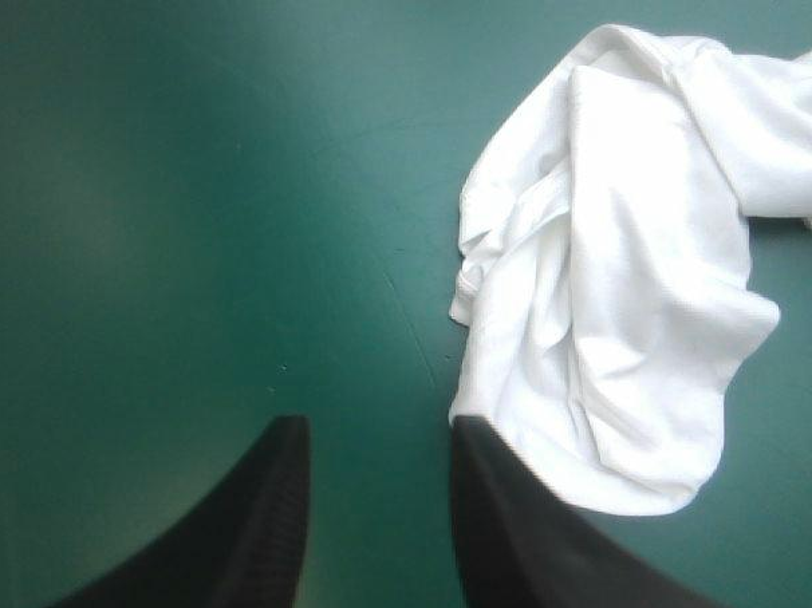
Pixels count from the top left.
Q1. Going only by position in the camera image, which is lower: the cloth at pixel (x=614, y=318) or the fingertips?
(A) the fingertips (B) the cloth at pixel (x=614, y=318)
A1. A

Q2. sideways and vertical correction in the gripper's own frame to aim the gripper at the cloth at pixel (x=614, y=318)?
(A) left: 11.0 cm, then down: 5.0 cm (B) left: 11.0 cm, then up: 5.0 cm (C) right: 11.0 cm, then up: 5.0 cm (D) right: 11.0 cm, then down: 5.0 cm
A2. D

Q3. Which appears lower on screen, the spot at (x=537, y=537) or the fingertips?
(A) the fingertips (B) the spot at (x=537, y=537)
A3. B

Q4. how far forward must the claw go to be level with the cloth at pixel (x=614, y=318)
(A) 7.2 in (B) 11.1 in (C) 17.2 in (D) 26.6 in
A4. A

